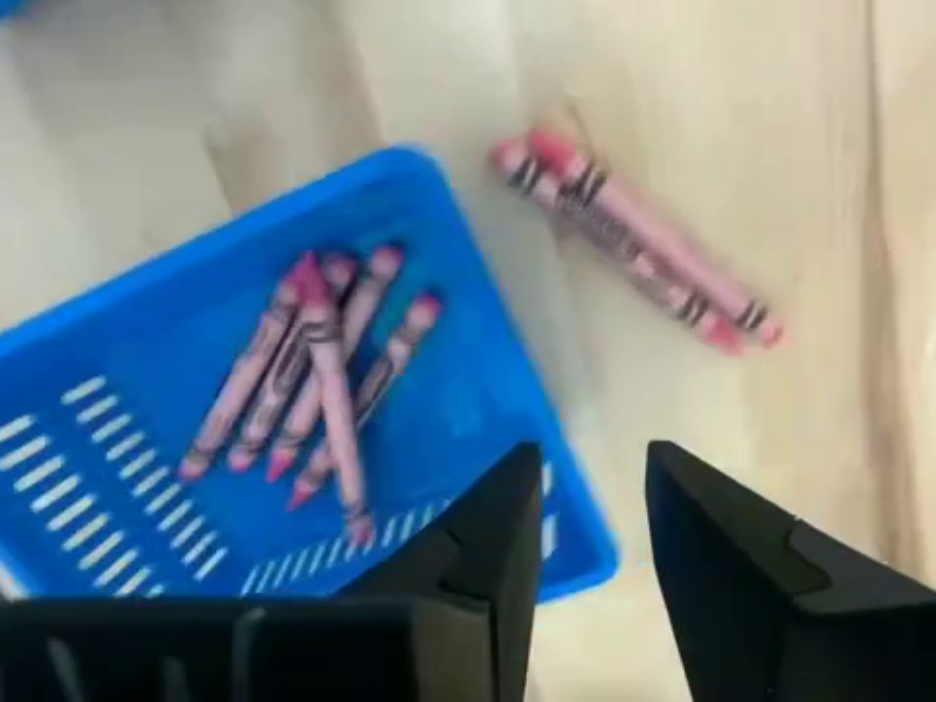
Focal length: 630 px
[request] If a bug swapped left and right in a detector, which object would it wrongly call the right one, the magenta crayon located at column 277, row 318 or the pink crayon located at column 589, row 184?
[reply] the magenta crayon
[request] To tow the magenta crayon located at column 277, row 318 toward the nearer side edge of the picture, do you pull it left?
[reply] yes
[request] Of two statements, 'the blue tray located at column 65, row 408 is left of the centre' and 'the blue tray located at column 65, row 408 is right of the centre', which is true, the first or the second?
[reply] the first
